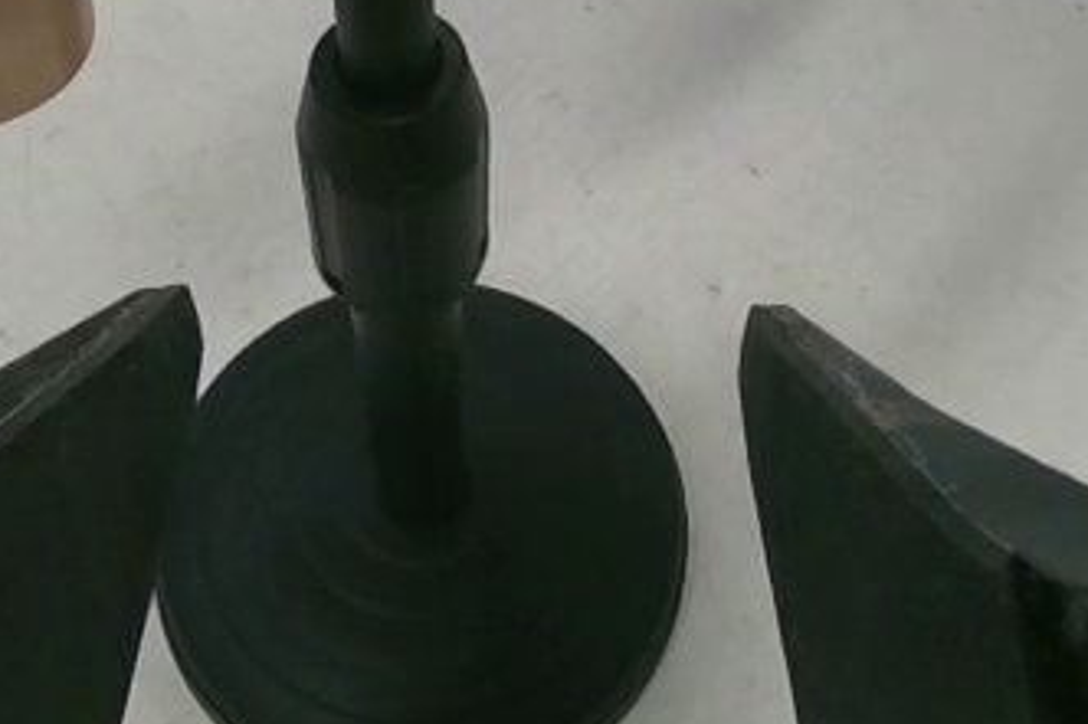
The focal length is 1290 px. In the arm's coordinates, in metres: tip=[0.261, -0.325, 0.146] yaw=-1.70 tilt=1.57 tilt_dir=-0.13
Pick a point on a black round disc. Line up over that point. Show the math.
Black round disc: at (398, 669)
Going straight down, the gripper lands at: (457, 670)
Error right in the picture ~ -0.012 m
Error up in the picture ~ 0.000 m
Picture right, in the arm's axes = (cos(yaw), sin(yaw)) = (cos(-1.70), sin(-1.70)) = (-0.129, -0.992)
Picture up, in the arm's axes = (-sin(yaw), cos(yaw)) = (0.992, -0.129)
Move = error right * picture right + error up * picture up = -0.012 * (-0.129, -0.992) + 0.000 * (0.992, -0.129) = (0.002, 0.012) m
Target = tip + move = (0.261, -0.325) + (0.002, 0.012) = (0.263, -0.313) m
Length of the move = sqrt(0.002**2 + 0.012**2) = 0.012 m
Lined up before moving (within 0.02 m)? 0.012 < 0.02, so yes
